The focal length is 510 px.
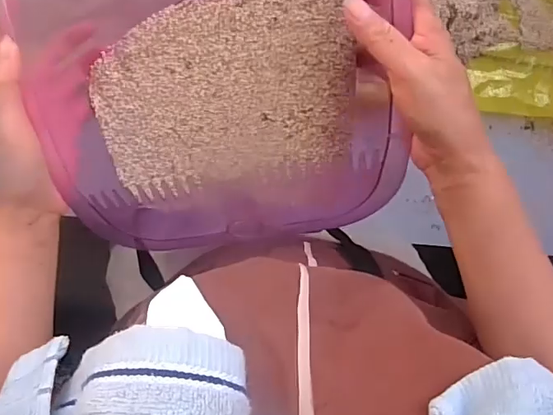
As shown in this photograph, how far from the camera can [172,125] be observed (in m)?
0.359

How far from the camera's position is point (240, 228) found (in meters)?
0.370

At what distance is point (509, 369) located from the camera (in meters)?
0.167

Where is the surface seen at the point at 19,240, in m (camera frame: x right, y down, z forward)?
(-0.163, 0.019, 0.294)

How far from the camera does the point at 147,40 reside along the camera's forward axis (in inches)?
13.10

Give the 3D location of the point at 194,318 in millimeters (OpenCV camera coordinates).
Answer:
(-35, 48, 215)

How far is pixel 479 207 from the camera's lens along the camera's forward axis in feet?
0.931

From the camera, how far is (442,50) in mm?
267

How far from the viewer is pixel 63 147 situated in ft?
1.066

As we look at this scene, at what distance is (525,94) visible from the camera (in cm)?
49.2

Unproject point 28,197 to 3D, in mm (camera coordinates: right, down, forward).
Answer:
(-152, -7, 286)

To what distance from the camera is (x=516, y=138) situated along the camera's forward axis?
53.0cm
